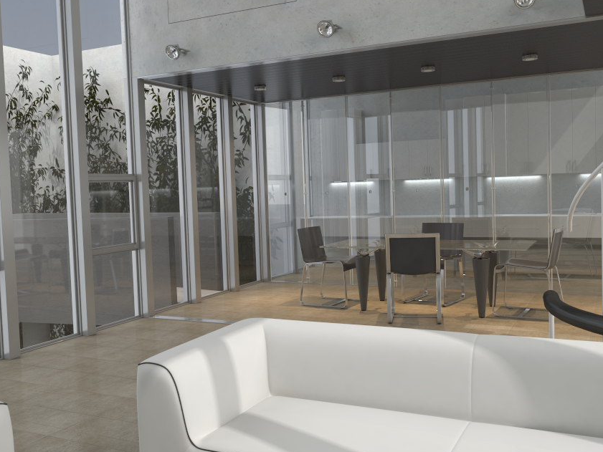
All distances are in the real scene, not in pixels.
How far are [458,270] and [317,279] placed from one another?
2058 millimetres

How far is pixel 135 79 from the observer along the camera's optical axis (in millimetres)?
7046

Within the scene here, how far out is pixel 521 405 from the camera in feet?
8.85

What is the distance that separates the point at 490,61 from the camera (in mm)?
6754

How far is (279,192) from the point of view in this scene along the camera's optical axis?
9.47 metres

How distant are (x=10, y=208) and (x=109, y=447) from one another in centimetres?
284

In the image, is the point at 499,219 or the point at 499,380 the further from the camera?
the point at 499,219

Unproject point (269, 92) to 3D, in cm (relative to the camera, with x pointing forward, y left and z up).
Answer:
(849, 43, 178)

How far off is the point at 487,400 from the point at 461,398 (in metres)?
0.11

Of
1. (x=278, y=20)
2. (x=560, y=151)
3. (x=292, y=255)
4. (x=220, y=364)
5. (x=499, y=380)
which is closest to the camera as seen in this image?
(x=499, y=380)

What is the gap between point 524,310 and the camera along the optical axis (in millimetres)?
6849

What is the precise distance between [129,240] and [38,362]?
1.94m

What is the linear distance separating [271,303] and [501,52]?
3.89 metres

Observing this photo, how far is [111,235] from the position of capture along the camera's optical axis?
22.4ft

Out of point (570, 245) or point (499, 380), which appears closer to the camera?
point (499, 380)

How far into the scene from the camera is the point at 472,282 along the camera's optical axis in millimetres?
8291

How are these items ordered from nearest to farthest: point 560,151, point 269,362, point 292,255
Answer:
point 269,362
point 560,151
point 292,255

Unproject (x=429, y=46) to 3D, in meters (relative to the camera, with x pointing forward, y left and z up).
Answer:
(5.94, -1.20, 1.68)

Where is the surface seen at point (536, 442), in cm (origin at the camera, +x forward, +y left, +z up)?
(250, -93, -85)

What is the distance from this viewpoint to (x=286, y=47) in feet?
20.3

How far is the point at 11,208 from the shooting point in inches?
220

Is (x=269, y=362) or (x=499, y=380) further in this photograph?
(x=269, y=362)

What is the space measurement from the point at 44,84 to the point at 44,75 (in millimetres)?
84
